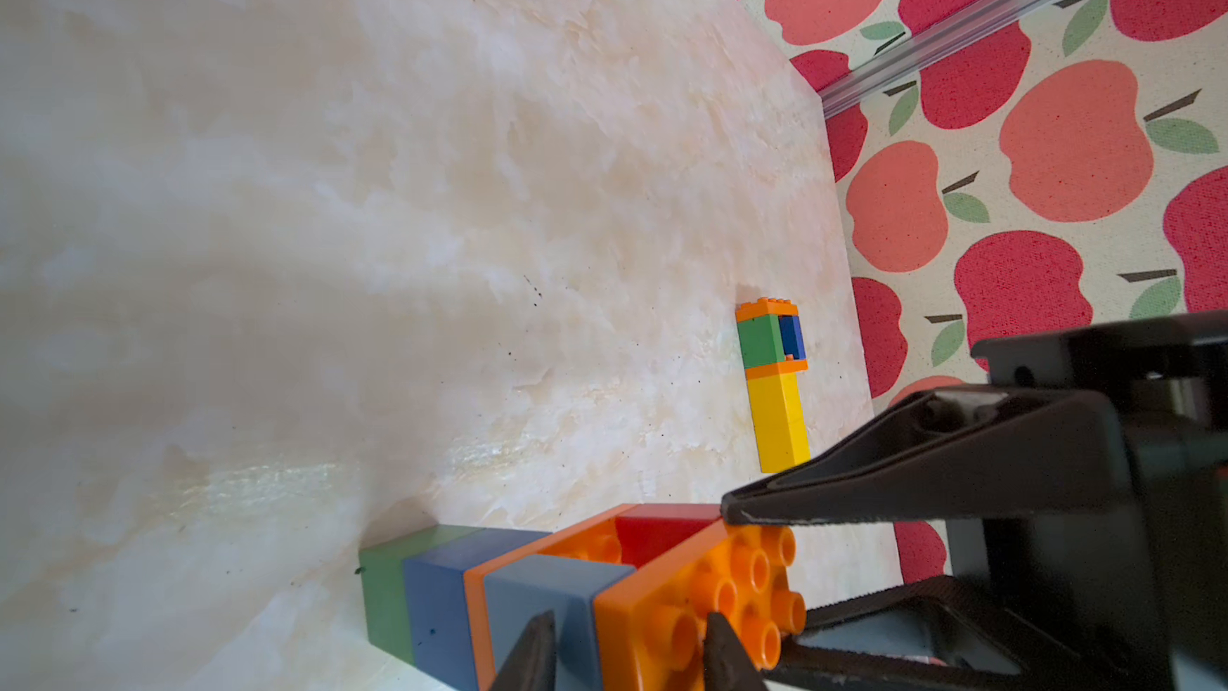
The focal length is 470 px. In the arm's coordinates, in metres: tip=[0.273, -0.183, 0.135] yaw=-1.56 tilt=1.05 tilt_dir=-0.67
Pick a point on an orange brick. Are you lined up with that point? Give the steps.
Orange brick: at (723, 572)
Spot straight below the gripper: (628, 632)
Gap right in the image ≈ 0.021 m
Gap up in the image ≈ 0.010 m
Image right, in the arm's axes = (cos(yaw), sin(yaw)) = (cos(-1.56), sin(-1.56)) = (0.011, -1.000)
Image up, in the arm's axes = (-sin(yaw), cos(yaw)) = (1.000, 0.011)
Move = gap right × image right + gap up × image up = 0.021 × (0.011, -1.000) + 0.010 × (1.000, 0.011) = (0.010, -0.021) m
New position = tip + move = (0.273, -0.183) + (0.010, -0.021) = (0.283, -0.204) m
Length of the move = √(0.010² + (-0.021)²) = 0.023 m
Lined up (within 0.02 m)? 0.023 ≥ 0.02, so no
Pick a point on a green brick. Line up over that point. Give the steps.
Green brick: at (381, 560)
Spot straight below the gripper: (628, 632)
Gap right in the image ≈ -0.007 m
Gap up in the image ≈ 0.006 m
Image right, in the arm's axes = (cos(yaw), sin(yaw)) = (cos(-1.56), sin(-1.56)) = (0.011, -1.000)
Image up, in the arm's axes = (-sin(yaw), cos(yaw)) = (1.000, 0.011)
Move = gap right × image right + gap up × image up = -0.007 × (0.011, -1.000) + 0.006 × (1.000, 0.011) = (0.006, 0.007) m
New position = tip + move = (0.273, -0.183) + (0.006, 0.007) = (0.279, -0.176) m
Length of the move = √(0.006² + 0.007²) = 0.009 m
Lined up already (within 0.02 m)? 0.009 < 0.02, so yes
